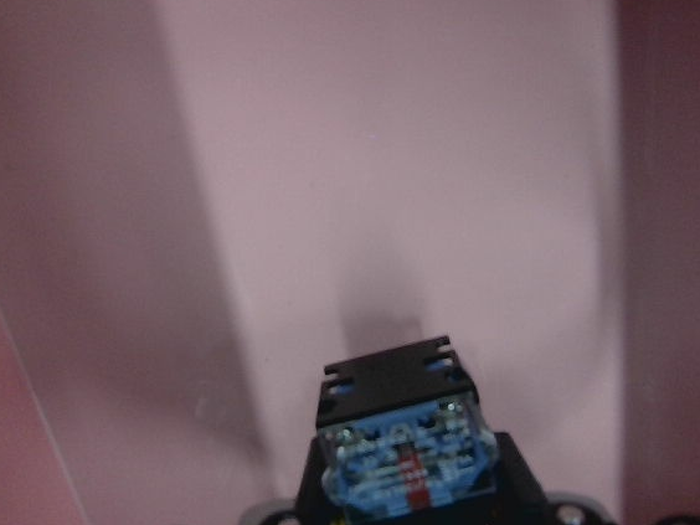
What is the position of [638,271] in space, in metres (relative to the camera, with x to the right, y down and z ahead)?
(0.074, 0.002, 0.146)

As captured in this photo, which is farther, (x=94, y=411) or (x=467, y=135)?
(x=94, y=411)

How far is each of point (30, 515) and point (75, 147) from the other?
101 millimetres

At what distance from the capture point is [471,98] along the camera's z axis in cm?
13.3

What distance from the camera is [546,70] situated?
0.131 m

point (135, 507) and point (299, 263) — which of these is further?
point (135, 507)

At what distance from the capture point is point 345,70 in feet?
0.430

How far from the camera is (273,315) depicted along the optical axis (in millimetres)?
151

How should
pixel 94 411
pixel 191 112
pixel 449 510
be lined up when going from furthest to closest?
1. pixel 94 411
2. pixel 191 112
3. pixel 449 510

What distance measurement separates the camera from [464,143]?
5.38 inches

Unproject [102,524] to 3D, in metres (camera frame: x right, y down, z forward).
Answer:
(-0.073, 0.078, 0.172)

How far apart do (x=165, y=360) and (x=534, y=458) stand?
10.7 cm

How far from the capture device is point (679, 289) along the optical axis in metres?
0.147

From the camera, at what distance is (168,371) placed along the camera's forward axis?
0.512 feet

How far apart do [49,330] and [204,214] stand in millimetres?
53

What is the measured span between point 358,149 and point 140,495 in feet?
0.386

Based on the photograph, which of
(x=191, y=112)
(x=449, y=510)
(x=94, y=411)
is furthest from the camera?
(x=94, y=411)

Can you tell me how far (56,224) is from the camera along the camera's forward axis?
0.468 ft

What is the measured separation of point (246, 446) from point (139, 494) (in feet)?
0.117

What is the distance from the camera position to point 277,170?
0.139 meters

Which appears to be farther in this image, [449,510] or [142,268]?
[142,268]

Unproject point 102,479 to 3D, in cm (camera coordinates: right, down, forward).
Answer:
(-7.1, 6.2, 16.7)

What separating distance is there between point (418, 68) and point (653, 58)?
0.177 ft
